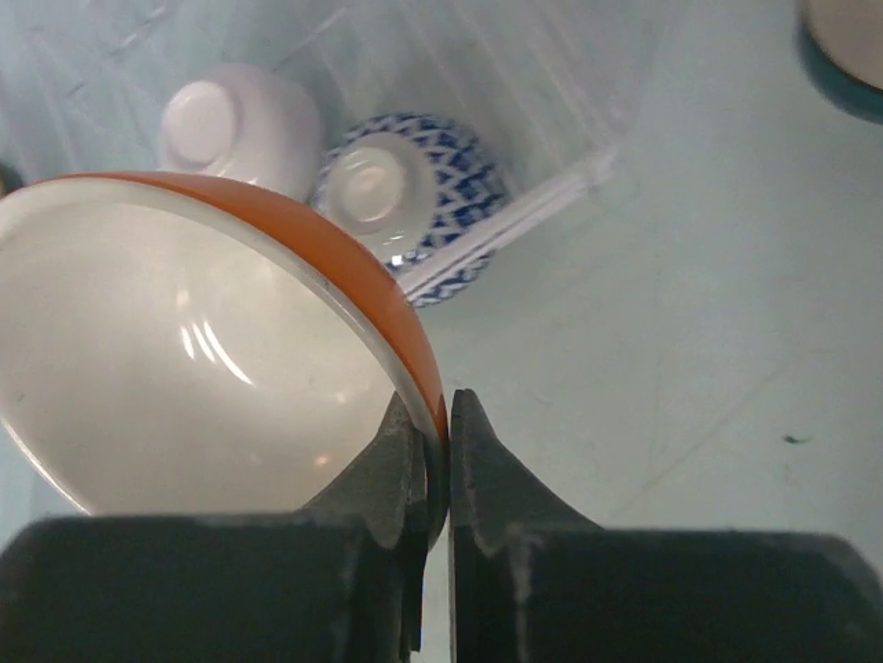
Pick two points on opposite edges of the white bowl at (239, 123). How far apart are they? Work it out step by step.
Physical size ≈ 9.6 cm
Opposite edges: (165, 107), (322, 144)
Size in pixels = √((322 - 165)² + (144 - 107)²) = 161 px
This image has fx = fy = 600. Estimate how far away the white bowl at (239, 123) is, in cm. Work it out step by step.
Depth = focal length · physical size / size in pixels = 600 · 9.6 / 161 = 35.8 cm
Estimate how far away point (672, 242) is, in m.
0.33
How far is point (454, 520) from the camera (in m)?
0.07
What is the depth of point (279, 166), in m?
0.35
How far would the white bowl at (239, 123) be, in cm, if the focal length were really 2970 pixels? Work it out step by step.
Depth = focal length · physical size / size in pixels = 2970 · 9.6 / 161 = 177.1 cm
